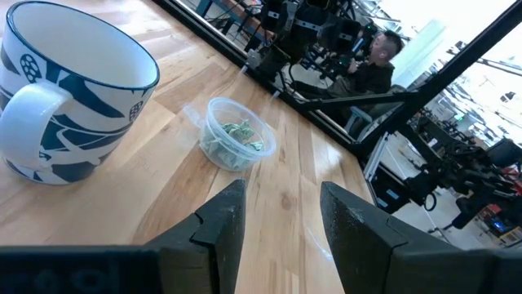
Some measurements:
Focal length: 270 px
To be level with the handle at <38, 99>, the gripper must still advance 4.1 centimeters.
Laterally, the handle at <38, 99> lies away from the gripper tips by 12.8 centimeters to the left.
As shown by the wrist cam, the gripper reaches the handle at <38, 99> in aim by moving up.
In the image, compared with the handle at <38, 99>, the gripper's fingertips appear lower.
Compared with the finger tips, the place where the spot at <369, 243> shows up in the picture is lower.
